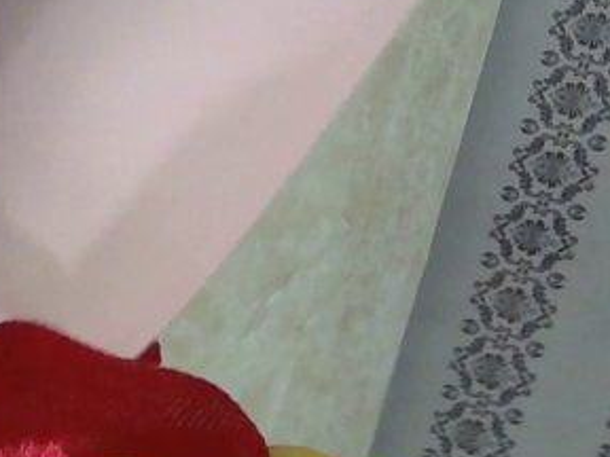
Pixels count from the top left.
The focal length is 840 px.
At what distance from the camera does the point at 388,15 appear? Measure in centimetres. Return JSON.
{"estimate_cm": 16.5}

At what distance from the camera does the point at 333,128 appear? Measure in centimetres. Return JSON.
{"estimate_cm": 43.1}

At what distance from the camera does the point at 513,193 appear? Measure in centimetres. Return JSON.
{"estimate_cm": 71.6}

At what distance from the camera does the point at 481,210 appear? Measure in centimetres. Return JSON.
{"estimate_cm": 72.3}

At what distance from the camera does the point at 229,92 appear? Measure in centimetres. Return JSON.
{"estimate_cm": 15.1}

